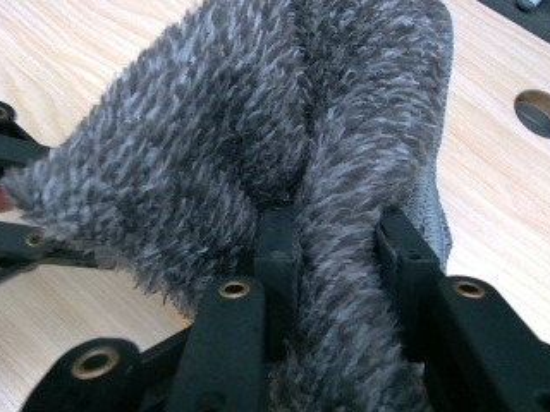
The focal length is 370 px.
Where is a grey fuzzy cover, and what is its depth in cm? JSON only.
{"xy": [275, 107], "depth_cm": 10.0}
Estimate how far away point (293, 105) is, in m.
0.102
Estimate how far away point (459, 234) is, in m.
0.249
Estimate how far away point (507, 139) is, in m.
0.288
